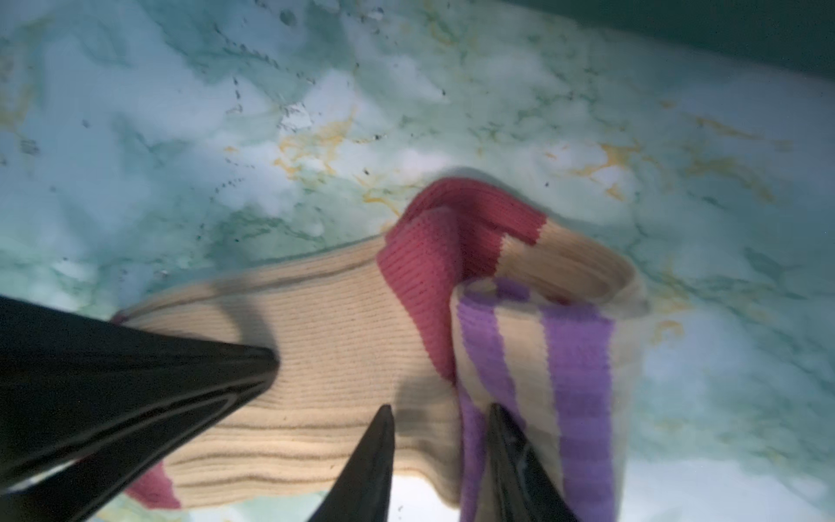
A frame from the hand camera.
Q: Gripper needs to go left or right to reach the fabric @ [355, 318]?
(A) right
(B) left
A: B
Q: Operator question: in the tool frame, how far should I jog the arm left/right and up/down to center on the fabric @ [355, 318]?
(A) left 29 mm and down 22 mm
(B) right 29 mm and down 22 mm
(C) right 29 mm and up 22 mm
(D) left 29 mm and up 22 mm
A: D
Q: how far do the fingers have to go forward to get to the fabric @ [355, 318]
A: 21 mm
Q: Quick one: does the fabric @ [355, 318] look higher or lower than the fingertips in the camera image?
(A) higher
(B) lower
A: A
